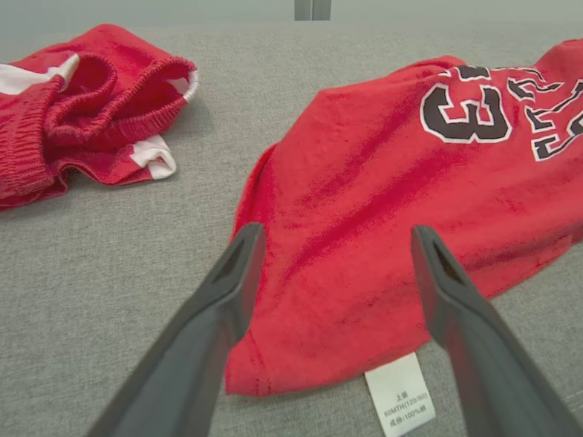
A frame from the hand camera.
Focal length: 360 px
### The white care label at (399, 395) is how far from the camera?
166 millimetres

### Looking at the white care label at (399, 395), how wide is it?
26 millimetres

